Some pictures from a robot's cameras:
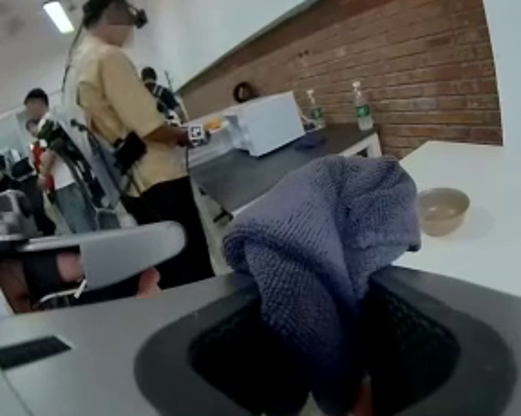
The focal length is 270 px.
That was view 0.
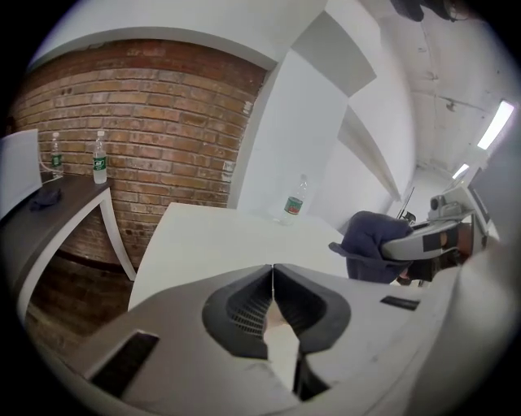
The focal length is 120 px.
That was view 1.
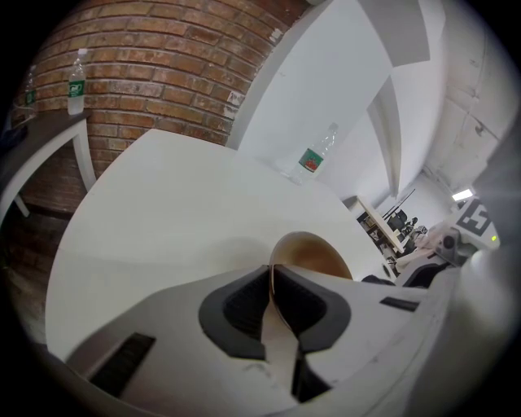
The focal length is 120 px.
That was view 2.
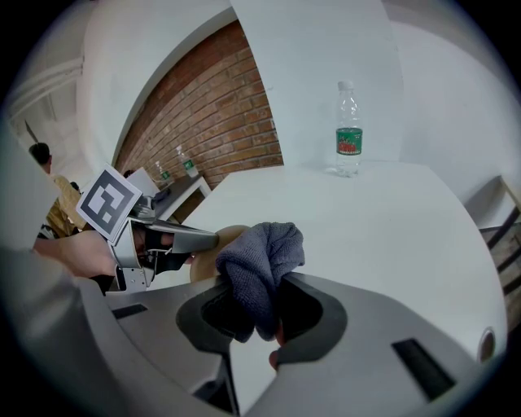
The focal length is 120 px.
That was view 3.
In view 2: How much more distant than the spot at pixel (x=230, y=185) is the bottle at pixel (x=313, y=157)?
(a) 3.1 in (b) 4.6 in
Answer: b
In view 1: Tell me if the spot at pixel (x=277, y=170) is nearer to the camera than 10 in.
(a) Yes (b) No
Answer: b
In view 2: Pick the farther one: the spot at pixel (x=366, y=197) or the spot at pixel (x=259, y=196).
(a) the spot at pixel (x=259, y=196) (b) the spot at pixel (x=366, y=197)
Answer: b
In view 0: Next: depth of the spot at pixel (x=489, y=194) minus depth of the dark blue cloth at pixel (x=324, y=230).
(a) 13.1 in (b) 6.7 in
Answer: a
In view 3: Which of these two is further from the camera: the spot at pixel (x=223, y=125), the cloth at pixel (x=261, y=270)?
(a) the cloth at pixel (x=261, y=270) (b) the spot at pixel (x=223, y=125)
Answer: b
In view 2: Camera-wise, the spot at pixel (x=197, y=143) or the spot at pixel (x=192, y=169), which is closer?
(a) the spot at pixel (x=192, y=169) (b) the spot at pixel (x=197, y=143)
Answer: a
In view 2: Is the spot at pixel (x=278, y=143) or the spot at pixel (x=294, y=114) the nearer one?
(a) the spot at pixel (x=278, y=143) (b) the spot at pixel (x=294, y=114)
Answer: b
